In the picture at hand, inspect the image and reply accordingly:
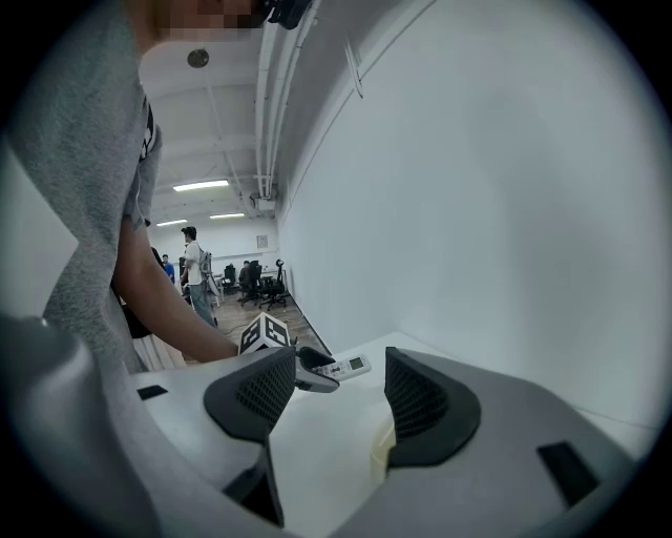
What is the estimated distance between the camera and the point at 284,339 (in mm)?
243

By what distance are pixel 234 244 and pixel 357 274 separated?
5103 millimetres

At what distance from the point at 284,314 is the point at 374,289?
2.62m

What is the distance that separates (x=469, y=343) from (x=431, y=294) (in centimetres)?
19.8

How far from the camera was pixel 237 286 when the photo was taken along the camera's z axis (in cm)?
464.3

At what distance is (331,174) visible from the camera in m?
1.12

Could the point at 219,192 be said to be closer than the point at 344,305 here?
No

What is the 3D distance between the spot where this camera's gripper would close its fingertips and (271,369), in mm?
44

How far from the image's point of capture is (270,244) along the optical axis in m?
4.94

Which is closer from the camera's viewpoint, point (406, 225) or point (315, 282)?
point (406, 225)

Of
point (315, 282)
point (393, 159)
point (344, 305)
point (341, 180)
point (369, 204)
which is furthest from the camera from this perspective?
point (315, 282)

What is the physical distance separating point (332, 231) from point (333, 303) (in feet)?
1.99

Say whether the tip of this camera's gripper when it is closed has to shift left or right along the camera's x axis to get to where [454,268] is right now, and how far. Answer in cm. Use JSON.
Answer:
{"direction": "right", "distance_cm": 35.5}

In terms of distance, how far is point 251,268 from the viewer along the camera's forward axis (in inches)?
141.50

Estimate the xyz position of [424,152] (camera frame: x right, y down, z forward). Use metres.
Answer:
(0.296, -0.395, 0.427)

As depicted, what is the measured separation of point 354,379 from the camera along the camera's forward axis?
398 mm

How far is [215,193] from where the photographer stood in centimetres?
396.9

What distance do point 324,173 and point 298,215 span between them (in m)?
1.18

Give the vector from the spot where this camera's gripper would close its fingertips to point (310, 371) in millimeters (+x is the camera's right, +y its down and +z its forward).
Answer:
(-41, 129, 149)

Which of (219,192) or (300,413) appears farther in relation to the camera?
(219,192)

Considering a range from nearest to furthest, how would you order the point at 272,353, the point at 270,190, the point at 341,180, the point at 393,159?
the point at 272,353 → the point at 393,159 → the point at 341,180 → the point at 270,190

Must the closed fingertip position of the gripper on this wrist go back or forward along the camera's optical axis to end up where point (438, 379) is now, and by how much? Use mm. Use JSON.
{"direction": "back", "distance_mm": 59}

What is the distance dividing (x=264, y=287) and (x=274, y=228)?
89.50 inches

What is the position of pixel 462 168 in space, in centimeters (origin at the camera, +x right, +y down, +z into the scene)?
(35.1, -28.4, 33.3)

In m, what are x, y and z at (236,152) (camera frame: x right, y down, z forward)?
(-2.174, -2.537, 2.659)

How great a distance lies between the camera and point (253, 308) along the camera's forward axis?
11.187 feet

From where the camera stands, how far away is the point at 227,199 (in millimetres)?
4422
